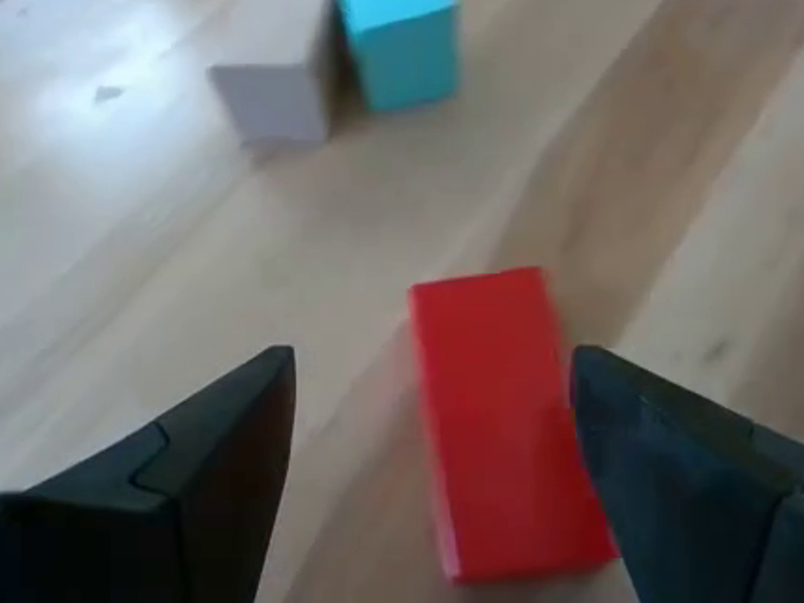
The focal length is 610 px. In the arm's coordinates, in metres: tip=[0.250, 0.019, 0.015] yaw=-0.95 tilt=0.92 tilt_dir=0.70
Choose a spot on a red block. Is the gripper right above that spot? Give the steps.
Red block: pixel (508, 420)
Going straight down, the gripper lands at: (443, 406)
Offset right in the image ≈ 0.013 m
Offset up in the image ≈ -0.003 m
Image right, in the arm's axes = (cos(yaw), sin(yaw)) = (cos(-0.95), sin(-0.95)) = (0.582, -0.813)
Image up, in the arm's axes = (-sin(yaw), cos(yaw)) = (0.813, 0.582)
Move = offset right × image right + offset up × image up = 0.013 × (0.582, -0.813) + (-0.003) × (0.813, 0.582) = (0.005, -0.012) m
Goal = tip + move = (0.250, 0.019) + (0.005, -0.012) = (0.255, 0.007) m
Length of the move = √(0.005² + (-0.012)²) = 0.013 m
Lined up (within 0.02 m)? 0.013 < 0.02, so yes
